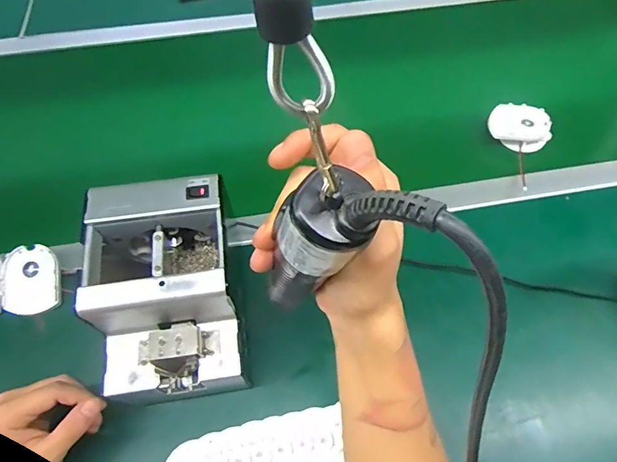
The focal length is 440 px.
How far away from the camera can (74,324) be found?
0.500 m

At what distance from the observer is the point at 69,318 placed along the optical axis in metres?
0.501

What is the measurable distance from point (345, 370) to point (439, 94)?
617 mm

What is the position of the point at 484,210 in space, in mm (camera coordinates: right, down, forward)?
(235, -28, 577)

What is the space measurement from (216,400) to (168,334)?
131mm

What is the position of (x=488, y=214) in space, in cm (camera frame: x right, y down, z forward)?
(23.9, -2.3, 57.5)

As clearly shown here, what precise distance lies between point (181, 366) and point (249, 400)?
11.5 centimetres

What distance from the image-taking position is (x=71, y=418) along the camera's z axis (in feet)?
1.215

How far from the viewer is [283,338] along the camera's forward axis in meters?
0.484

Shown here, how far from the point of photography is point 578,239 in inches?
21.56

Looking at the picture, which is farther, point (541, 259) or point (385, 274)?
point (541, 259)

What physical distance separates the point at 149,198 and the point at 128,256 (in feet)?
0.291

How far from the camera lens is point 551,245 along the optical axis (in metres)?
0.551

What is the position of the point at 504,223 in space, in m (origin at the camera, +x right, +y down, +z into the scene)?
(0.258, -0.011, 0.569)

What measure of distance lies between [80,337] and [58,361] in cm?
3.3

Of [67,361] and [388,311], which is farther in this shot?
[67,361]

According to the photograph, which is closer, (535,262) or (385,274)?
(385,274)

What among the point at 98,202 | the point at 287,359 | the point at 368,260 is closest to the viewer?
the point at 368,260

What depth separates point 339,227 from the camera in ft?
0.573

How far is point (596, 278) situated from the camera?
526 millimetres

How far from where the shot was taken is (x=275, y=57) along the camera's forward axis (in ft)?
0.389

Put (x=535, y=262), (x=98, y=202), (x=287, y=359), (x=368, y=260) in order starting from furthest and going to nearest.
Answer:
(x=535, y=262), (x=287, y=359), (x=98, y=202), (x=368, y=260)

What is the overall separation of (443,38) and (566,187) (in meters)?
0.366
